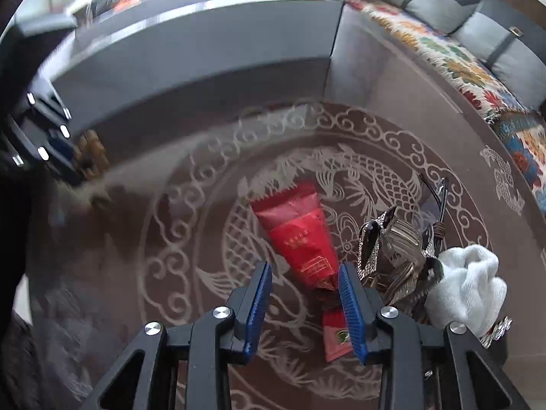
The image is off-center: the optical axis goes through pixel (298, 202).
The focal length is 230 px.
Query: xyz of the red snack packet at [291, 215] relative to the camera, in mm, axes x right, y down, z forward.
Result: -7, 4, 137
